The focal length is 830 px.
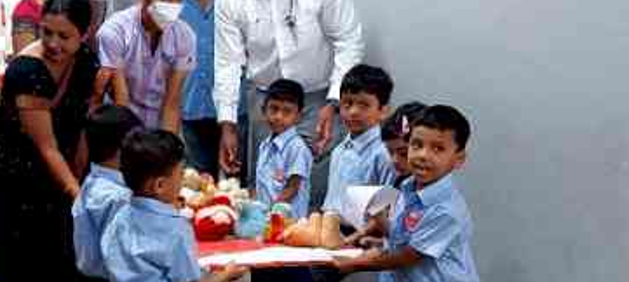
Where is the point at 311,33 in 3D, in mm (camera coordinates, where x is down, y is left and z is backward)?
(-373, 15, -2881)

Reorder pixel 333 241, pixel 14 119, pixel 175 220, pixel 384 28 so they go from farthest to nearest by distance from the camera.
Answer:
pixel 384 28 → pixel 14 119 → pixel 333 241 → pixel 175 220

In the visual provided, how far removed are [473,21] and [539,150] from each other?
46 centimetres

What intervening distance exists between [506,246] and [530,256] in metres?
0.09

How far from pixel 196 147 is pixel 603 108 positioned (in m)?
1.66

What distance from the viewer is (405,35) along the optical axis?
2.97m

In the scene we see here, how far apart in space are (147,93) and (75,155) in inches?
18.3

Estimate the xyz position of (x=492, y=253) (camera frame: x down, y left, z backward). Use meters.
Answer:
(0.36, -0.56, -2.72)

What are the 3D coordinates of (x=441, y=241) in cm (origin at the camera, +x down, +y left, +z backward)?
(24, -30, -202)

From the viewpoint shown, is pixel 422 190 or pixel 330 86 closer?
pixel 422 190

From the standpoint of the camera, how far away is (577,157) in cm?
243

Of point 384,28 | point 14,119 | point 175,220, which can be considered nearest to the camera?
point 175,220

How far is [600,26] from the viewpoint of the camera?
7.64 feet

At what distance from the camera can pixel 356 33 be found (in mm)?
2913

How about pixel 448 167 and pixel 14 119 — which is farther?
pixel 14 119

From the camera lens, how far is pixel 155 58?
2906 millimetres

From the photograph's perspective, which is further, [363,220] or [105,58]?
[105,58]

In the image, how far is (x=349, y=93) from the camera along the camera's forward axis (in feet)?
8.12

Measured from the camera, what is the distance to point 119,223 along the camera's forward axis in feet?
5.96

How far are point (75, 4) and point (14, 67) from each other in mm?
272

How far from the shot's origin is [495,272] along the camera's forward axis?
2723 mm

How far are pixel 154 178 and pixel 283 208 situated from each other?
649 millimetres

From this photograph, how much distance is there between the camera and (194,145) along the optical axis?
11.2ft
